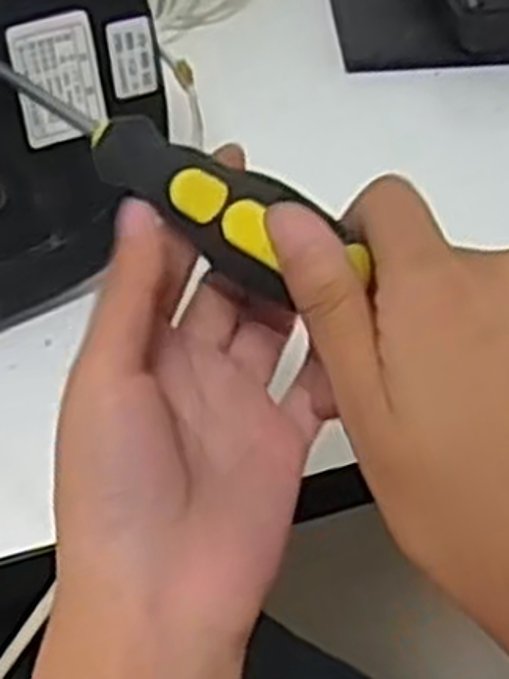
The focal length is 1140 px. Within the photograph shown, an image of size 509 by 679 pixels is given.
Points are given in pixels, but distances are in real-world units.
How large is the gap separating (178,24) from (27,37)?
0.269 m

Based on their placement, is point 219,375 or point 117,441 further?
point 219,375

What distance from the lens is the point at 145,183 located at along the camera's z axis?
33.9cm

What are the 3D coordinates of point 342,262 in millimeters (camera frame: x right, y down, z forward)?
(22, -19, 276)

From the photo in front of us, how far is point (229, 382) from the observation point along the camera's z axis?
0.346 metres

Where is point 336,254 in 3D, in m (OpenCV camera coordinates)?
(0.020, -0.021, 0.276)

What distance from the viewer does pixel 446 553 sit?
267mm

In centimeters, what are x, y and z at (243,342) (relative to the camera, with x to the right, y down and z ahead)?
(-0.3, 0.1, 36.1)

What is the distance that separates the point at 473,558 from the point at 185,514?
7.6cm

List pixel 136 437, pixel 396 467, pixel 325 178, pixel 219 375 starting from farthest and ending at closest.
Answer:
1. pixel 325 178
2. pixel 219 375
3. pixel 136 437
4. pixel 396 467

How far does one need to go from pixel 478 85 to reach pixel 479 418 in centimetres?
43.0

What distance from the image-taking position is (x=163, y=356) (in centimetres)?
33.7

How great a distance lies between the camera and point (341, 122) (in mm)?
648

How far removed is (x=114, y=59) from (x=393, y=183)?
20.4 centimetres

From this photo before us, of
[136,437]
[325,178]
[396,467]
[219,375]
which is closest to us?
[396,467]

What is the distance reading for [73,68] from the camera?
0.462m

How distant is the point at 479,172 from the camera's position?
2.107 ft

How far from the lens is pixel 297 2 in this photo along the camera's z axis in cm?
74.9

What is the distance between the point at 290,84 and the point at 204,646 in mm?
442

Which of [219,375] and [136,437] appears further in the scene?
[219,375]

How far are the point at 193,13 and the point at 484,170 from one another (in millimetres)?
217

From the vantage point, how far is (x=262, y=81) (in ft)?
2.231
